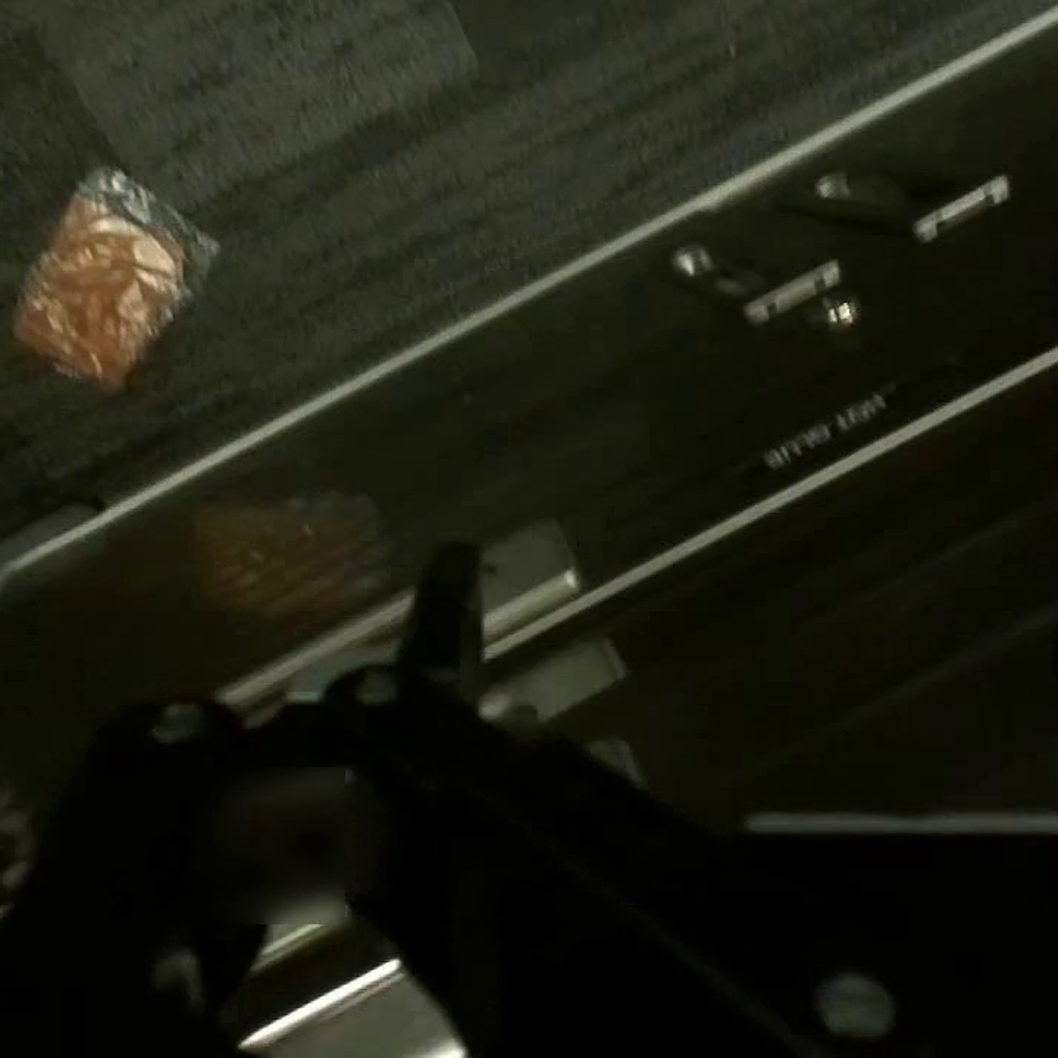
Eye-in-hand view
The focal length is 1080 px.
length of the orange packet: 19 centimetres.
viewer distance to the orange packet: 102 centimetres.
